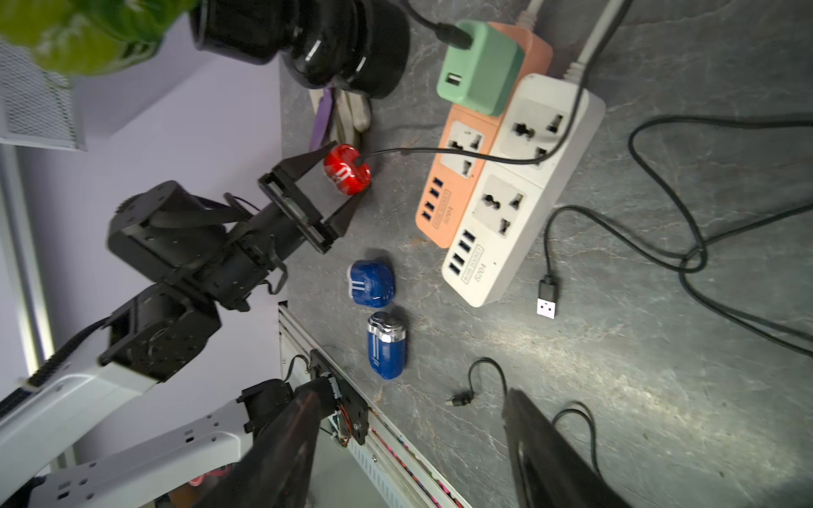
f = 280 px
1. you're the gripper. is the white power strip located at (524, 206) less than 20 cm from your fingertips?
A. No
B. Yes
B
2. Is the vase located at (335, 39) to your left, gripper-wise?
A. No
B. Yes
B
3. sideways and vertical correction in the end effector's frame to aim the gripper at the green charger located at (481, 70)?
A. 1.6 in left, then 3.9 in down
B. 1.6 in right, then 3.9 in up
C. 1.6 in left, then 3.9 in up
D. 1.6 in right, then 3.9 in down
B
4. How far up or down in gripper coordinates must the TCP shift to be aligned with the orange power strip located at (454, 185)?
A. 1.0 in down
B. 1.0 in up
B
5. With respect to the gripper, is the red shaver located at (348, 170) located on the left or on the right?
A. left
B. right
A
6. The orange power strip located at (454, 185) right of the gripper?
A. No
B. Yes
B
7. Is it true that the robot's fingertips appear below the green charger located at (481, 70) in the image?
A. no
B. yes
B
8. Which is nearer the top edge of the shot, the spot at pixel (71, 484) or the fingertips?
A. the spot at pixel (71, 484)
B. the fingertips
B
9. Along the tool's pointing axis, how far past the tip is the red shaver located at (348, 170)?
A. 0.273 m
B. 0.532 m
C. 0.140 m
A
